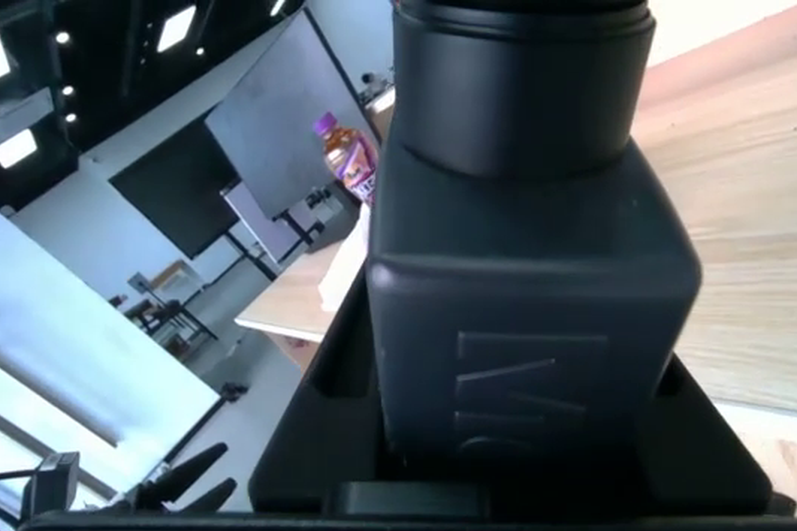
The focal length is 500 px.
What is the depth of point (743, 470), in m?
0.070
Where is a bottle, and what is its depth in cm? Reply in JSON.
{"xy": [349, 148], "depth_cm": 63.4}
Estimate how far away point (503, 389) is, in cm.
6.4
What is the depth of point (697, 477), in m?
0.069
